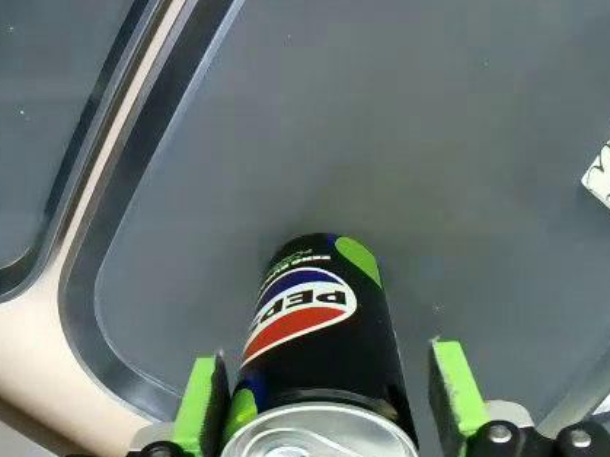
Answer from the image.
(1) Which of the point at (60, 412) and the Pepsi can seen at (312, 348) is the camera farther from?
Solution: the point at (60, 412)
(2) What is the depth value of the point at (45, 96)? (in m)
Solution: 0.206 m
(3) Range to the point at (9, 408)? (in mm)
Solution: 268 mm
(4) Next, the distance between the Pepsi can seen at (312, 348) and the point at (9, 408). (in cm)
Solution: 23.6 cm
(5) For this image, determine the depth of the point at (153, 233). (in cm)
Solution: 22.6 cm
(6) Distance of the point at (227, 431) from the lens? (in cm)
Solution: 12.2 cm
